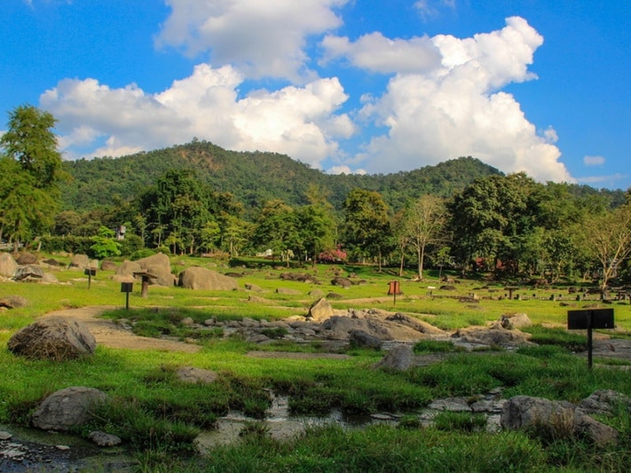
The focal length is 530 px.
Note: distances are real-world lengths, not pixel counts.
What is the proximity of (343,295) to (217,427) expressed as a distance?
31.6 metres

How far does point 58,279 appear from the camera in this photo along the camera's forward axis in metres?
36.2

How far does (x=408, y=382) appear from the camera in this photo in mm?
11336

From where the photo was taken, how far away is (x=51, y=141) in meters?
63.2

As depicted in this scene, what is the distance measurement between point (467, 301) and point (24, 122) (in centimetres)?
5302

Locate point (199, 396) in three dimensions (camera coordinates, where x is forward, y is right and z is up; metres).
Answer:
(9.30, -2.03, -2.79)

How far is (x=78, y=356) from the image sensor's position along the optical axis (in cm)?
1161

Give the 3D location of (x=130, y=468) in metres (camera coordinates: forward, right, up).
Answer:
(6.39, -2.23, -2.79)

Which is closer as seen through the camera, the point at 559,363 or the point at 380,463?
the point at 380,463

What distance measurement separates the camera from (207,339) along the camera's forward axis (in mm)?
17326

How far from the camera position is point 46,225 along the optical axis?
62.4m

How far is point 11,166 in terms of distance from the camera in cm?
5930

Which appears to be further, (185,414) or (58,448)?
(185,414)

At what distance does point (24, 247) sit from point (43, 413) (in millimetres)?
79189

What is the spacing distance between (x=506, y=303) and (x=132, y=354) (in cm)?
3344

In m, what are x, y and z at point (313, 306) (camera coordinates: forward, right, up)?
(25.60, -0.09, -3.36)

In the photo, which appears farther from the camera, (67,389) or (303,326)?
(303,326)

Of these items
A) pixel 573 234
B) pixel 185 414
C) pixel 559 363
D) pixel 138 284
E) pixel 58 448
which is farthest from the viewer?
pixel 573 234

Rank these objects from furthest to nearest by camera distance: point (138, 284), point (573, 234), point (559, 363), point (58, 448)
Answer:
point (573, 234) → point (138, 284) → point (559, 363) → point (58, 448)

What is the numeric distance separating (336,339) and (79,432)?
12.8 metres

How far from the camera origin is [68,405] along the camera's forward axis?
799 cm

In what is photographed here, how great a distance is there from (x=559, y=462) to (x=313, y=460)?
2.80m

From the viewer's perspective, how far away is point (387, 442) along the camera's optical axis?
664cm
